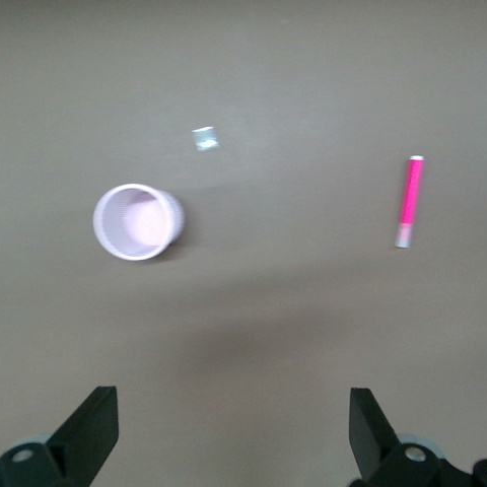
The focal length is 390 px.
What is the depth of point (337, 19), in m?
0.532
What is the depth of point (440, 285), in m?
0.589
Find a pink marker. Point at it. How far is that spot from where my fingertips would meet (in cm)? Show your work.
Where the fingertips would meet: pixel (235, 396), depth ≈ 16.4 cm
Pink marker: pixel (415, 164), depth ≈ 55.7 cm
Forward = object depth − fingertip depth = 55.7 − 16.4 = 39.3 cm
Right of the fingertips ≈ 23.1 cm
Down from the fingertips ≈ -18.0 cm
Distance = √(forward² + right² + down²) = √(39.3² + 23.1² + (-18.0)²) = 49.0 cm
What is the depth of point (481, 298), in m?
0.594
